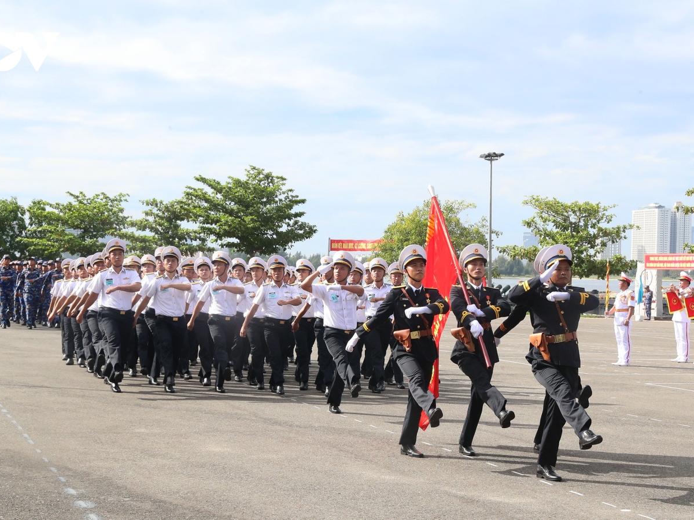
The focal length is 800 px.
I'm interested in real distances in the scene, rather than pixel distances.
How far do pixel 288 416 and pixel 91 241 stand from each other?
47.8 meters

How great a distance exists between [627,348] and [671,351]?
6.38 meters

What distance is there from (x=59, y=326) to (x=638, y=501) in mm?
22693

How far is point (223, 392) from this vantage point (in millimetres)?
11758

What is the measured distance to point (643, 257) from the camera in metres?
49.4

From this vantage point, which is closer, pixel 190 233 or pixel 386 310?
pixel 386 310

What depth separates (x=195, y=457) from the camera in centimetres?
718

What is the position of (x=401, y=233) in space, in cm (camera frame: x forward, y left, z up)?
(6838, -467, 224)

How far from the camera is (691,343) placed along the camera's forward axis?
27007mm

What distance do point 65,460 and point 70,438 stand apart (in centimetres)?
99

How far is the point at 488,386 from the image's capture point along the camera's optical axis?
728 cm

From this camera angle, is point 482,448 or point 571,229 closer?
point 482,448

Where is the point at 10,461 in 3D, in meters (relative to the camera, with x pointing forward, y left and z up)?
(6.96, 2.87, -1.72)

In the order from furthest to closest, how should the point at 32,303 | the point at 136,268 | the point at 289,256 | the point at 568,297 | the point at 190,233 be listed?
the point at 289,256 → the point at 190,233 → the point at 32,303 → the point at 136,268 → the point at 568,297

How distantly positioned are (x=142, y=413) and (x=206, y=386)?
9.51ft

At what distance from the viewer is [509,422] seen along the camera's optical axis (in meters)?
6.55

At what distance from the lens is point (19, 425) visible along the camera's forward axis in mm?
8580

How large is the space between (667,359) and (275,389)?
1232 centimetres

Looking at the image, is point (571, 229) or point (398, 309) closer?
point (398, 309)

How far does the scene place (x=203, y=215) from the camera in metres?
51.6

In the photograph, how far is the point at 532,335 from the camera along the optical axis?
6866 millimetres

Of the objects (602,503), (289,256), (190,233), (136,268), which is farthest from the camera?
(289,256)

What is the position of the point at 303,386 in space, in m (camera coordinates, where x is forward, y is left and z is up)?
(12.12, 0.65, -1.91)
